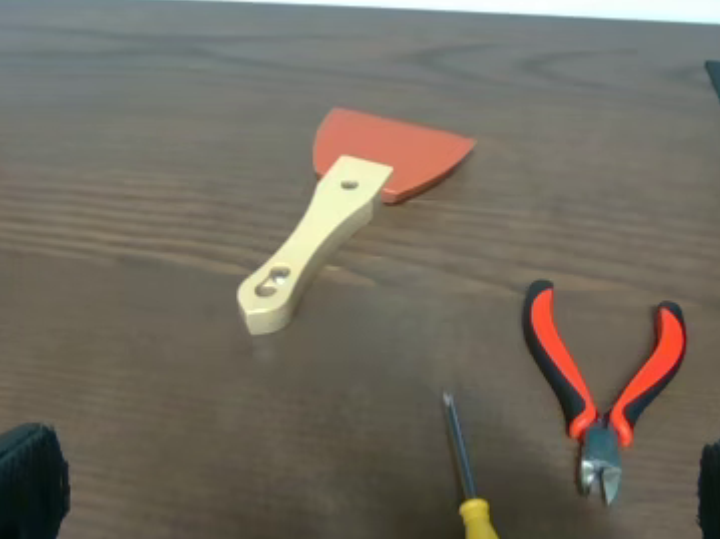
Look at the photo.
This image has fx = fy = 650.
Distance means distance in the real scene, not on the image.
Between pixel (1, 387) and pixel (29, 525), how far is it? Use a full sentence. The 3D distance between pixel (29, 525) and pixel (1, 387) comes to 23.1 cm.
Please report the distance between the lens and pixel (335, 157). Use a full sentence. In camera coordinates, pixel (335, 157) has a depth of 38.3 cm.
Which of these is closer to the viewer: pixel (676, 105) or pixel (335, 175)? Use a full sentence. Of pixel (676, 105) and pixel (335, 175), the camera is closer to pixel (335, 175).
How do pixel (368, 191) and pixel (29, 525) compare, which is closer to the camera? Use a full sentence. Between pixel (368, 191) and pixel (29, 525), the one more in the foreground is pixel (29, 525).
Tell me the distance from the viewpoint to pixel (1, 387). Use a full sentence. The estimated depth of pixel (1, 387) from the camera is 29.1 cm.
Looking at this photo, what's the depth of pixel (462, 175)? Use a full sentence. Pixel (462, 175) appears at a camera distance of 39.5 cm.
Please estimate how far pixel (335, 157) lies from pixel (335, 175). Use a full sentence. The Euclidean distance from pixel (335, 157) to pixel (335, 175) measures 1.7 cm.
